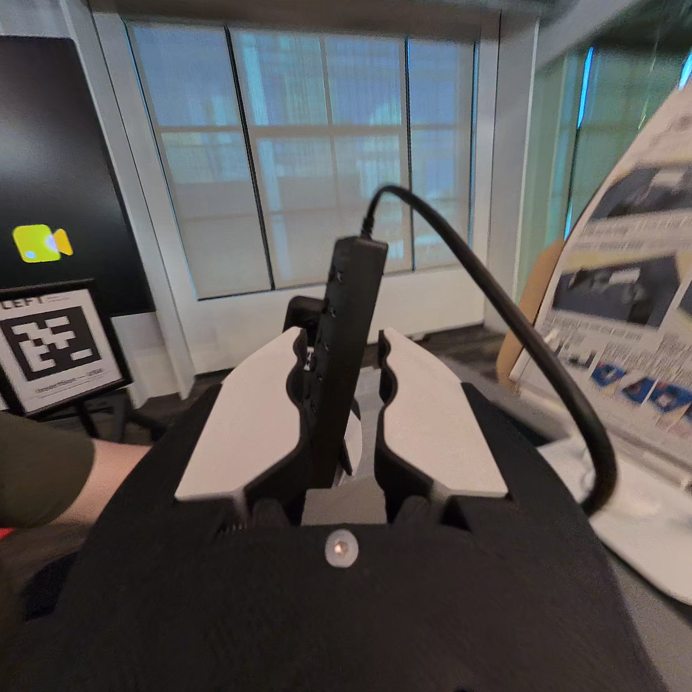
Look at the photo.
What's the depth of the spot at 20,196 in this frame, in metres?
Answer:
1.09 meters.
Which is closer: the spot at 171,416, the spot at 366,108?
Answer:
The spot at 171,416.
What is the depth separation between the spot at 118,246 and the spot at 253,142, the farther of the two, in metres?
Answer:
1.34 meters.
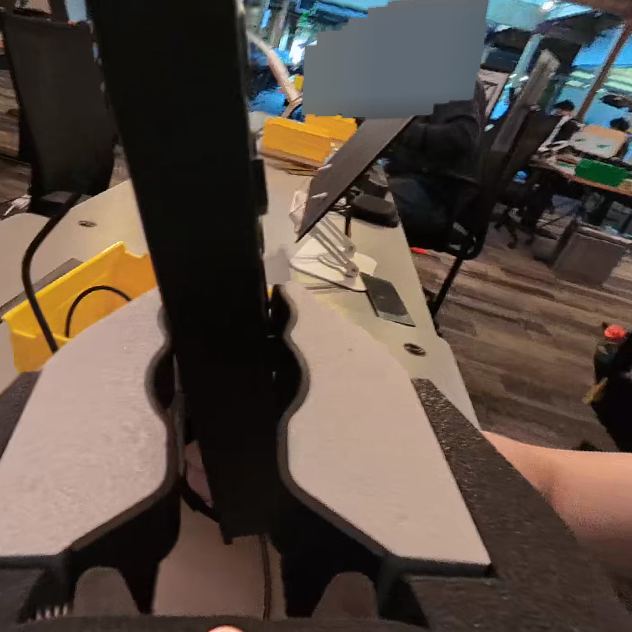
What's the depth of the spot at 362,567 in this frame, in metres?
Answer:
0.07 meters.
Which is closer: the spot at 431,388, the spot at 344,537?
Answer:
The spot at 344,537.
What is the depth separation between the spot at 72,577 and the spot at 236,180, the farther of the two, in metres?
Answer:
0.02 meters.
